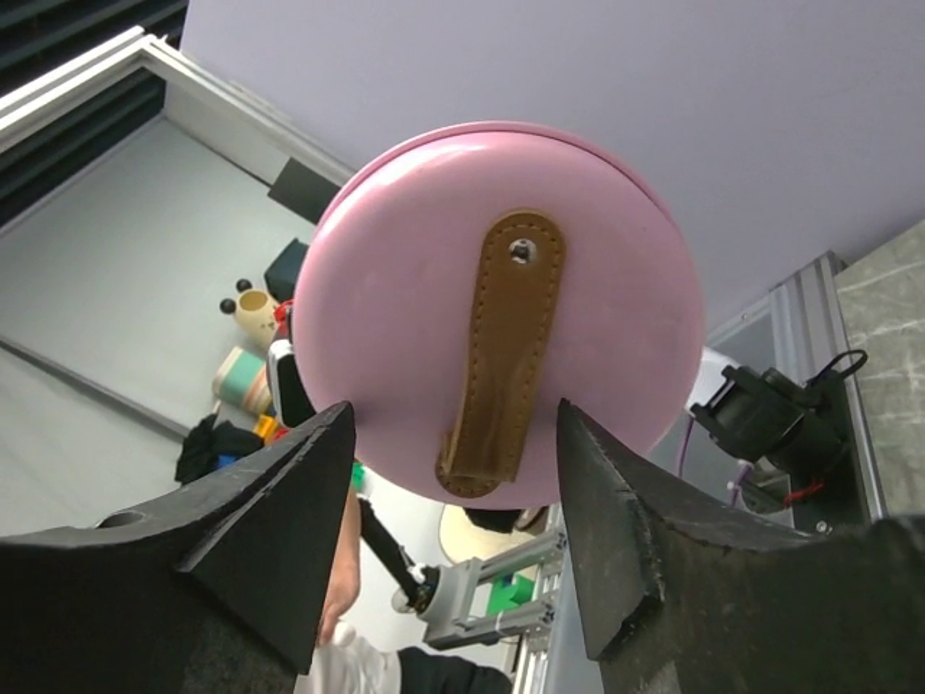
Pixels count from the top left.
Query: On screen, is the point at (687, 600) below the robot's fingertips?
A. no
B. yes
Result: B. yes
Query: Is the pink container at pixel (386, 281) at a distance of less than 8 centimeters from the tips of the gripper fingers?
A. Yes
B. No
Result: A. Yes
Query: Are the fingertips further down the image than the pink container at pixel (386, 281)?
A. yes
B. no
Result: A. yes
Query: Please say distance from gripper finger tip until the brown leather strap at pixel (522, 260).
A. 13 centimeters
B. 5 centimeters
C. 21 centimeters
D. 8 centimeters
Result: B. 5 centimeters
